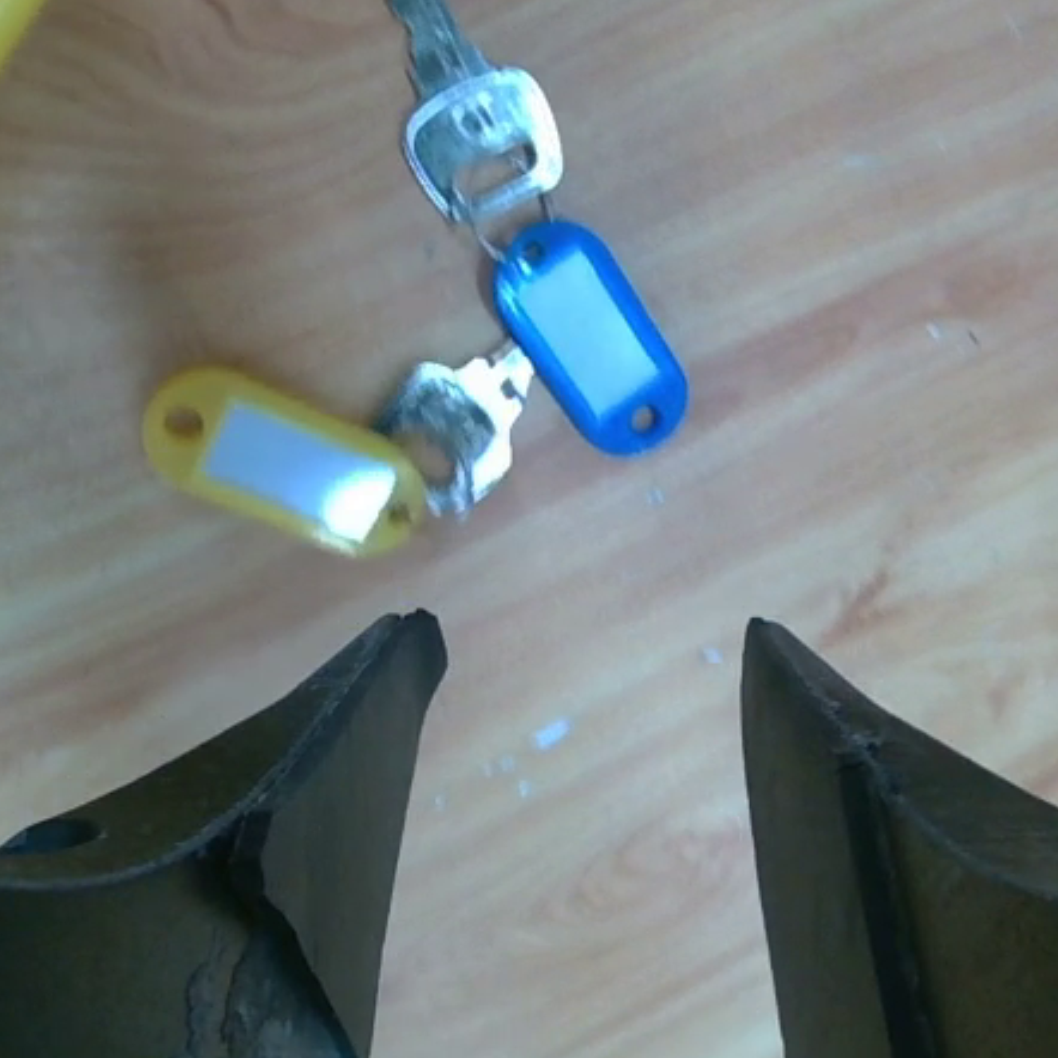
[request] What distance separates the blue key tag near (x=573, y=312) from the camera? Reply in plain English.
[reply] The estimated depth of the blue key tag near (x=573, y=312) from the camera is 7.2 inches.
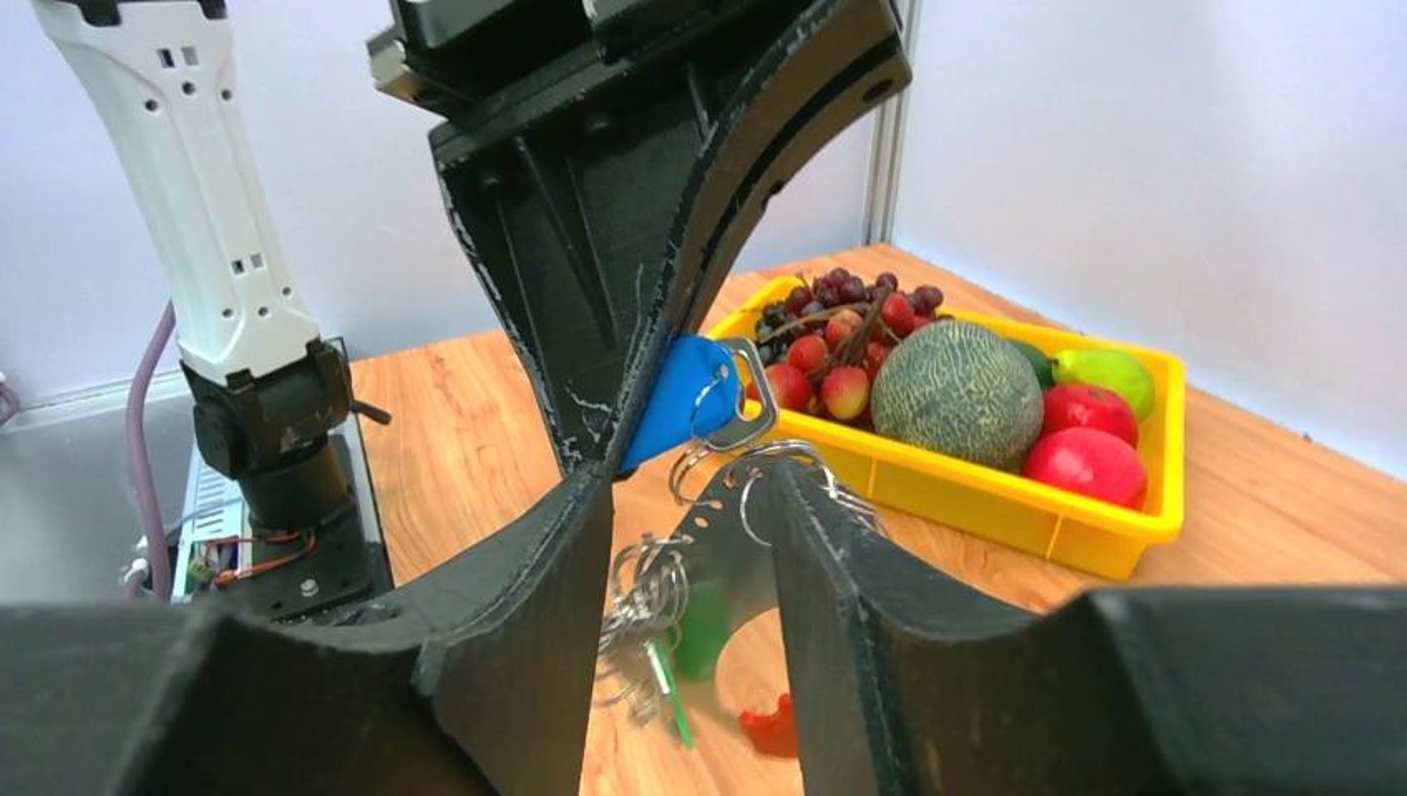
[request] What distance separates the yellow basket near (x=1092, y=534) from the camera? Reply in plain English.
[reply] The estimated depth of the yellow basket near (x=1092, y=534) from the camera is 17.6 inches.
